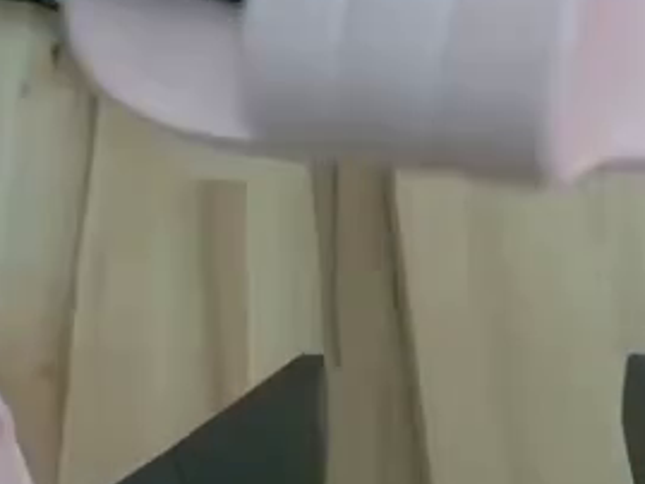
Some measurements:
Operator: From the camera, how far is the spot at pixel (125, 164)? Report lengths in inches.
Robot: 19.5
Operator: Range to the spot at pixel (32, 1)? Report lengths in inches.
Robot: 21.4
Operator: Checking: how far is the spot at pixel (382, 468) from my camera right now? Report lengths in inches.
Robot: 16.9
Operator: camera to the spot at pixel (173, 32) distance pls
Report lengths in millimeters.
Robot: 200
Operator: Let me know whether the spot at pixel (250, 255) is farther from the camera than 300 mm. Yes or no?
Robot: Yes.
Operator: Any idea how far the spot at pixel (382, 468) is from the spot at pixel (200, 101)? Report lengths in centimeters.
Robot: 28.9
